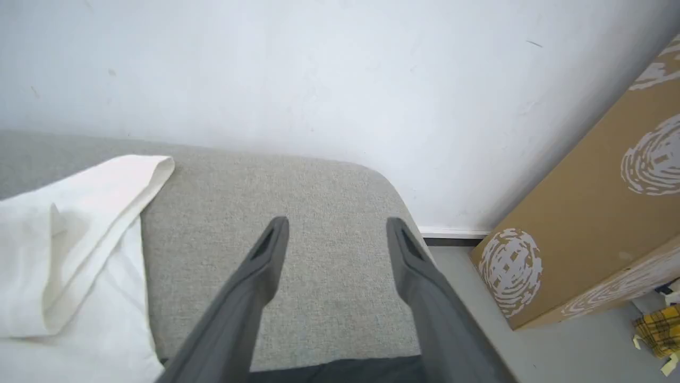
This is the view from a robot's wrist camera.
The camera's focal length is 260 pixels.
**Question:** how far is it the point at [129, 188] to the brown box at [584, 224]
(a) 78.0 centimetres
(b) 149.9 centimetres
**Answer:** a

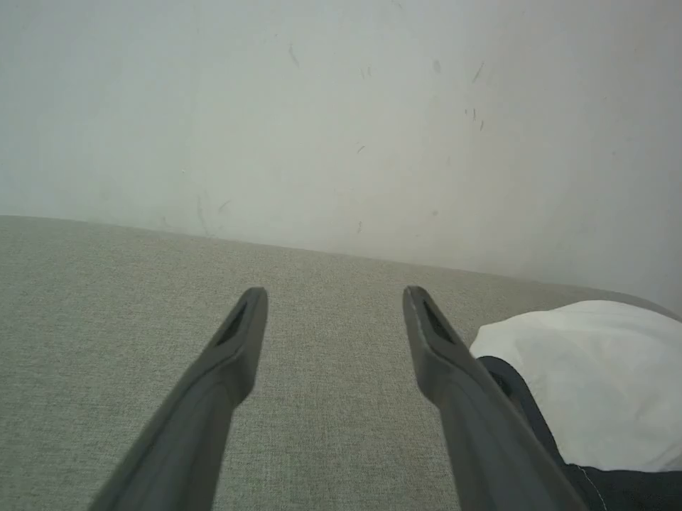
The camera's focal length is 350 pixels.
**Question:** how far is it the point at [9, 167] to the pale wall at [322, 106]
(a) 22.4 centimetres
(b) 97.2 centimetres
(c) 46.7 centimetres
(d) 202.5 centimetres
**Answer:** c

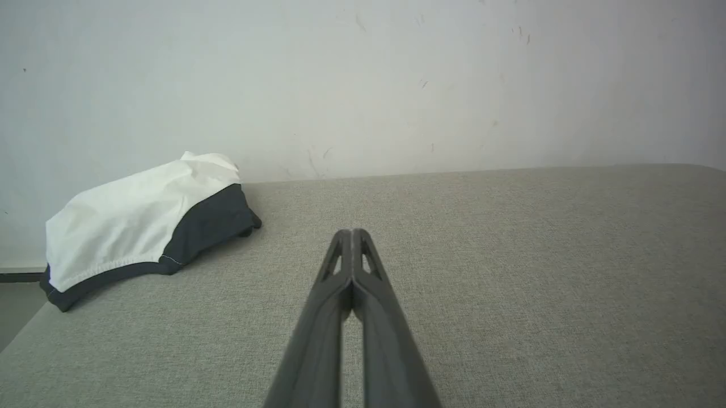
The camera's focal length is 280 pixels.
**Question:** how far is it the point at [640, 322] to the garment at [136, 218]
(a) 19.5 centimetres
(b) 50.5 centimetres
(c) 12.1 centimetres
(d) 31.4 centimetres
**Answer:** b

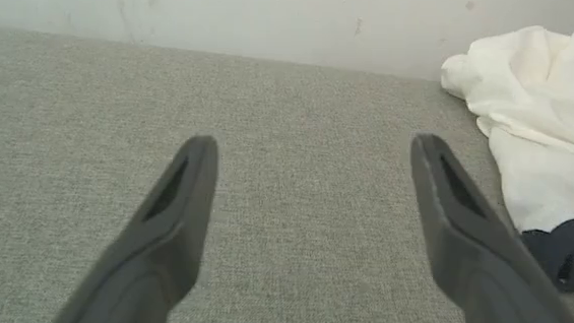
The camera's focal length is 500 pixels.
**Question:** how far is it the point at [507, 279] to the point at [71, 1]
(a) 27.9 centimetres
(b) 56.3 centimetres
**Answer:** b

